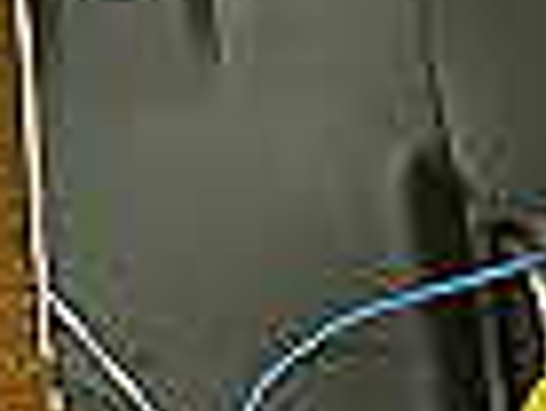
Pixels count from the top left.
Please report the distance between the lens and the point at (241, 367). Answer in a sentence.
In this image, the depth of the point at (241, 367) is roughly 38.3 cm.
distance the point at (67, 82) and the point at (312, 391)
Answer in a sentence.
As the crow flies, the point at (67, 82) to the point at (312, 391) is 21.2 cm.
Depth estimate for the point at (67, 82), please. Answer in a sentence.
The point at (67, 82) has a depth from the camera of 42.0 cm.
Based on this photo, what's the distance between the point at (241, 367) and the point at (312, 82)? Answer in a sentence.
The actual distance between the point at (241, 367) and the point at (312, 82) is close to 16.8 cm.
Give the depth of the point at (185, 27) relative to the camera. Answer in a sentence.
As far as I can tell, the point at (185, 27) is 43.2 cm from the camera.
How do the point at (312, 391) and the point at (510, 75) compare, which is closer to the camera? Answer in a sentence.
From the camera's viewpoint, the closer of the point at (312, 391) and the point at (510, 75) is the point at (312, 391).
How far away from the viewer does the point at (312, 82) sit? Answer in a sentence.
Relative to the camera, the point at (312, 82) sits at a depth of 42.8 cm.
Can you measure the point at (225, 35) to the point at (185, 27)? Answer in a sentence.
The point at (225, 35) and the point at (185, 27) are 2.2 cm apart.
